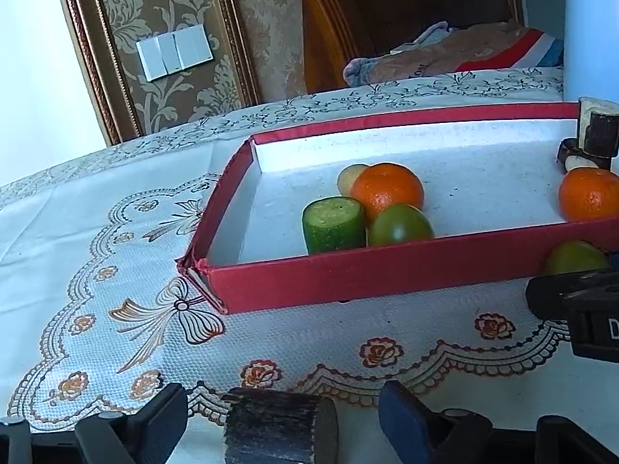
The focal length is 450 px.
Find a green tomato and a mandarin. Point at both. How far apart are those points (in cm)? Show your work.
Green tomato: at (400, 220), depth ≈ 21.1 cm
Mandarin: at (383, 185), depth ≈ 24.3 cm
Offset across the image ≈ 2.4 cm
Depth offset = 24.3 - 21.1 = 3.2 cm
Distance = √(offset across the image² + depth offset²) = √(2.4² + 3.2²) = 4.0 cm
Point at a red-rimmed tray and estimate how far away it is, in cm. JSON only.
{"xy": [487, 166], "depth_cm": 30.6}
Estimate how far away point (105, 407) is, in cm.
19.3
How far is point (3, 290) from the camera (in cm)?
31.1
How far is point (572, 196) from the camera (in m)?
0.21
